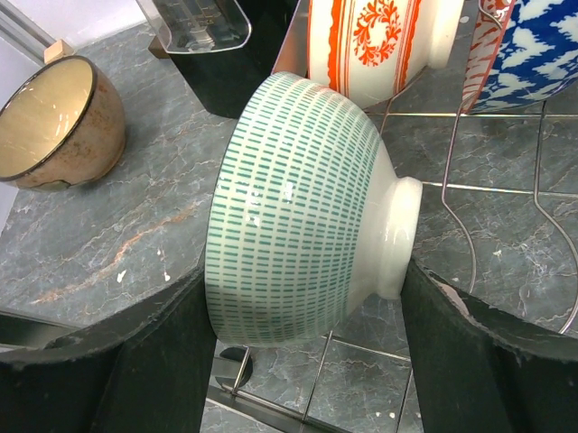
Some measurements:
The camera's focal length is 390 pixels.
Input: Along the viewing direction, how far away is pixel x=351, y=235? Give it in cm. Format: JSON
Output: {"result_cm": 11.8}
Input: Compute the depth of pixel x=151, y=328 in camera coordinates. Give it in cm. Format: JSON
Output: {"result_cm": 8.5}
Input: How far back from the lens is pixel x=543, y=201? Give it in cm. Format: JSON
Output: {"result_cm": 20.1}
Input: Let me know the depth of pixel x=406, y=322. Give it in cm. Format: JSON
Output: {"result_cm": 13.2}
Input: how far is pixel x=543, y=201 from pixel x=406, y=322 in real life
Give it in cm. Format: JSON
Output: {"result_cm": 12.7}
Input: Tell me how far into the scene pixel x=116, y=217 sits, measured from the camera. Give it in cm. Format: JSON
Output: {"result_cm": 35.1}
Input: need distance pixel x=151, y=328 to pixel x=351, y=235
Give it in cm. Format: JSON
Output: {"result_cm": 6.2}
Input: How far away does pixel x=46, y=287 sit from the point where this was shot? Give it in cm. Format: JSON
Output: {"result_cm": 35.2}
